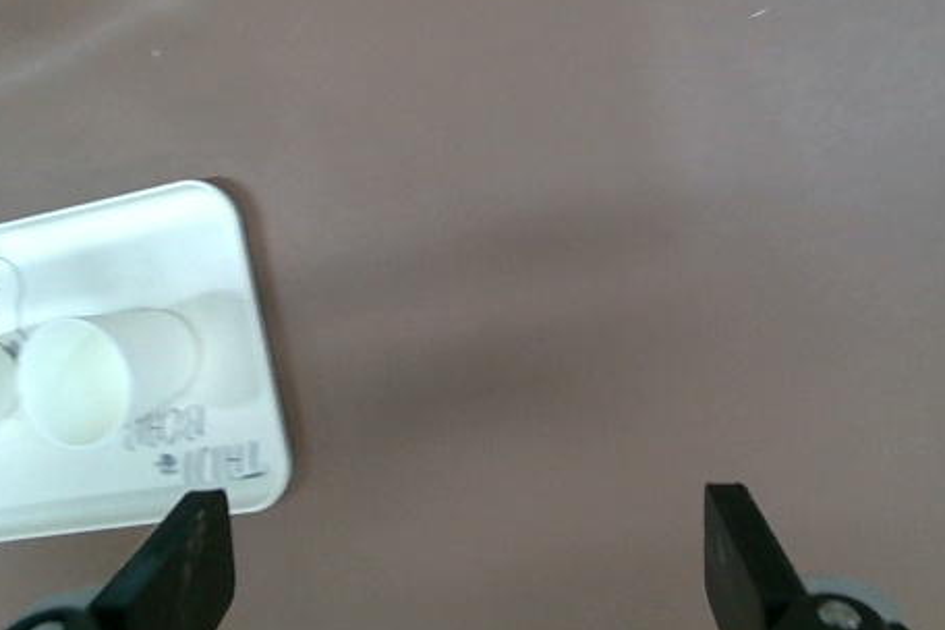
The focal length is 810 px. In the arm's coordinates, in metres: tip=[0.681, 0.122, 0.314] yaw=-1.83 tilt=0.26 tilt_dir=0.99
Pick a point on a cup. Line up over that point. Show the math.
Cup: pixel (94, 371)
Where the gripper would land: (627, 291)
Gap right in the image: about -0.336 m
Gap up in the image: about -0.055 m
Image right, in the arm's axes = (cos(yaw), sin(yaw)) = (cos(-1.83), sin(-1.83)) = (-0.256, -0.967)
Image up, in the arm's axes = (-sin(yaw), cos(yaw)) = (0.967, -0.256)
Move = gap right * image right + gap up * image up = -0.336 * (-0.256, -0.967) + (-0.055) * (0.967, -0.256) = (0.033, 0.339) m
Target = tip + move = (0.681, 0.122) + (0.033, 0.339) = (0.714, 0.461) m
Distance to move = sqrt(0.033^2 + 0.339^2) = 0.341 m
Lined up before the move (within 0.02 m)? 0.341 >= 0.02, so no
